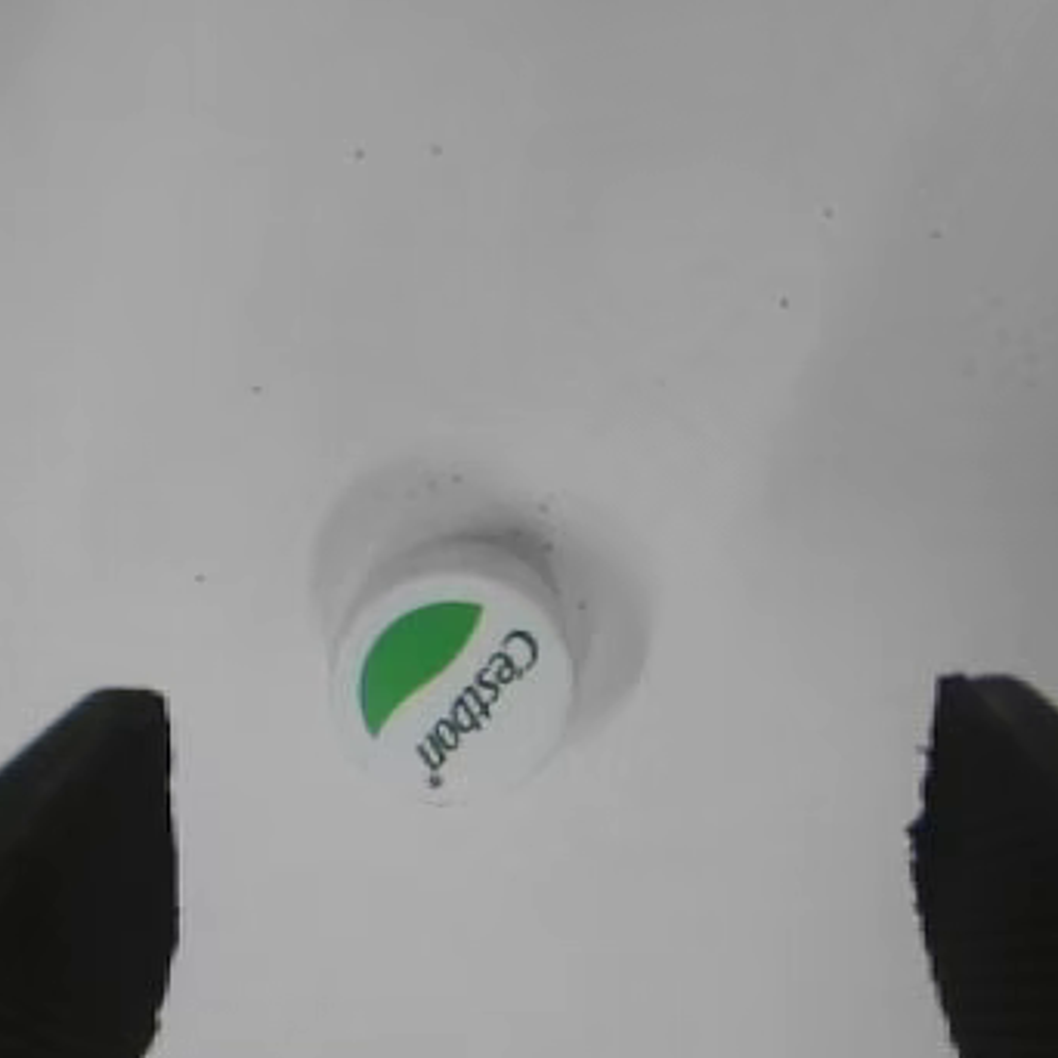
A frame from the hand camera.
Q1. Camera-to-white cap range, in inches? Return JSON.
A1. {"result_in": 7.4}

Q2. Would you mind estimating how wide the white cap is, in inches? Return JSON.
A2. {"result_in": 1.2}

